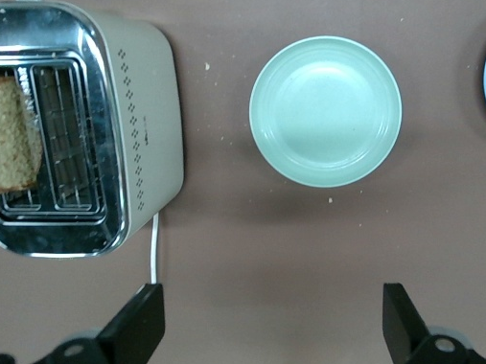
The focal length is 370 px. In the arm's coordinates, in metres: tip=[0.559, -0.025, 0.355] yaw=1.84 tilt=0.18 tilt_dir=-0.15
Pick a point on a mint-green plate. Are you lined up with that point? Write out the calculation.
Mint-green plate: pixel (326, 112)
Spot straight below the gripper: (309, 131)
Offset right in the image ≈ 0.021 m
Offset up in the image ≈ 0.025 m
Image right, in the arm's axes = (cos(yaw), sin(yaw)) = (cos(1.84), sin(1.84)) = (-0.266, 0.964)
Image up, in the arm's axes = (-sin(yaw), cos(yaw)) = (-0.964, -0.266)
Move = offset right × image right + offset up × image up = 0.021 × (-0.266, 0.964) + 0.025 × (-0.964, -0.266) = (-0.030, 0.014) m
Goal = tip + move = (0.559, -0.025) + (-0.030, 0.014) = (0.529, -0.011) m
Length of the move = √((-0.030)² + 0.014²) = 0.033 m
Lined up (within 0.02 m)? 0.033 ≥ 0.02, so no
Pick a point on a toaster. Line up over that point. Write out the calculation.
Toaster: pixel (94, 72)
Spot straight below the gripper: (309, 131)
Offset right in the image ≈ -0.186 m
Offset up in the image ≈ 0.091 m
Image right, in the arm's axes = (cos(yaw), sin(yaw)) = (cos(1.84), sin(1.84)) = (-0.266, 0.964)
Image up, in the arm's axes = (-sin(yaw), cos(yaw)) = (-0.964, -0.266)
Move = offset right × image right + offset up × image up = -0.186 × (-0.266, 0.964) + 0.091 × (-0.964, -0.266) = (-0.038, -0.204) m
Goal = tip + move = (0.559, -0.025) + (-0.038, -0.204) = (0.521, -0.229) m
Length of the move = √((-0.038)² + (-0.204)²) = 0.208 m
Lined up already (within 0.02 m)? 0.208 ≥ 0.02, so no
